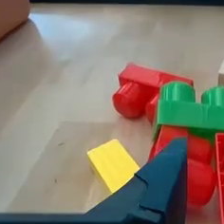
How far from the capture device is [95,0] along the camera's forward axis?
0.50 meters

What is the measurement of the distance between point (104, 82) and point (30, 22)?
21.1 cm

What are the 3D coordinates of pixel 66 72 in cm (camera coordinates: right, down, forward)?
(-4.5, -4.2, 34.3)

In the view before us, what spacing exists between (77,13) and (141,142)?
0.31m

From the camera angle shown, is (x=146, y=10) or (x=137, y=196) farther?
(x=146, y=10)

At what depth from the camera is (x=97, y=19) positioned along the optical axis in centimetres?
45.1

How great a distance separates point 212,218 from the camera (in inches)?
7.05

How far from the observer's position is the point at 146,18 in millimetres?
435

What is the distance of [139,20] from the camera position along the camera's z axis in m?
0.43

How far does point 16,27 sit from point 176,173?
1.420ft

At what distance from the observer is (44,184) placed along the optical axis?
22.6cm

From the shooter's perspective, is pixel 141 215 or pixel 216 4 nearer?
pixel 141 215

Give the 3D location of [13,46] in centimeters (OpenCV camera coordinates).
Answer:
(-11.8, -8.2, 41.4)

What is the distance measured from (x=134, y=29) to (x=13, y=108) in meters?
0.19

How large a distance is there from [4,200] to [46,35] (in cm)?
26.0

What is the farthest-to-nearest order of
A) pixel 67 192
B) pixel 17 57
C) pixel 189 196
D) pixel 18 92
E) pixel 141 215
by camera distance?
pixel 17 57 → pixel 18 92 → pixel 67 192 → pixel 189 196 → pixel 141 215

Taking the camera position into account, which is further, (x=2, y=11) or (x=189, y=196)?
(x=2, y=11)

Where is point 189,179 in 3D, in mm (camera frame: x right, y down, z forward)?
(42, 37, 163)

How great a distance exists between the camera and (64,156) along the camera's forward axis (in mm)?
245

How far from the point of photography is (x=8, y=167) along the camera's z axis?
24.6 cm

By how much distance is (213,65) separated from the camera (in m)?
0.31

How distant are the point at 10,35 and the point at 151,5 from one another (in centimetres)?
20.3

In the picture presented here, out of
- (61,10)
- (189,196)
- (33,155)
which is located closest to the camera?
(189,196)
